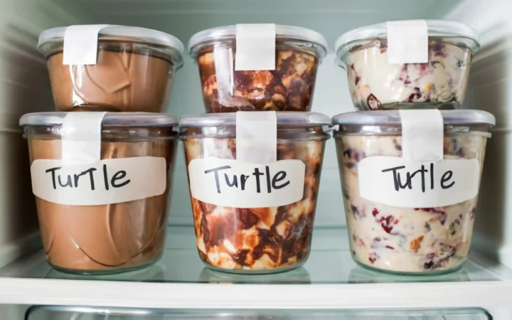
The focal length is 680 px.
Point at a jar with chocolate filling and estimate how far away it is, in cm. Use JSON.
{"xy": [101, 189], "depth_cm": 45.0}
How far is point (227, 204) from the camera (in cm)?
45.1
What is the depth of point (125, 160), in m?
0.46
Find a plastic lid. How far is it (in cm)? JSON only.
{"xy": [396, 118], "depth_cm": 44.6}
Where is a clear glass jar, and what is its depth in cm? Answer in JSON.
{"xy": [407, 224], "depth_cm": 45.1}
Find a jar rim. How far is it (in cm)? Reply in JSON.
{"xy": [106, 121], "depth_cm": 45.1}
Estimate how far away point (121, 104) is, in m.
0.48
